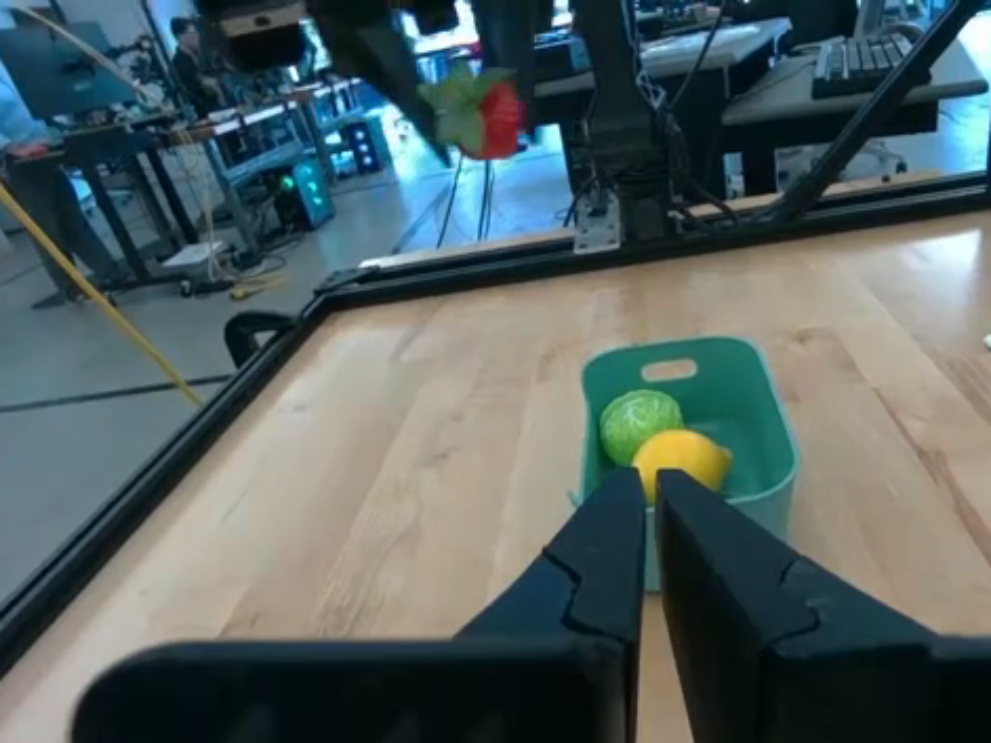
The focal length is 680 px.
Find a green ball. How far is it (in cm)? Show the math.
Location: (638, 413)
Edge pixels: (602, 445), (669, 398)
Apparent size = √((669 − 602)² + (445 − 398)²) = 82 px
Actual size ≈ 4.6 cm
Depth = focal length × actual size ÷ apparent size = 680 × 4.6 ÷ 82 = 38.1 cm
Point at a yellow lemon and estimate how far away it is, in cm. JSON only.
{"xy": [680, 451], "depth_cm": 34.7}
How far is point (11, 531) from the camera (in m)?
2.137
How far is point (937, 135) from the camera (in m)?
0.928
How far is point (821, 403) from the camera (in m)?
0.433
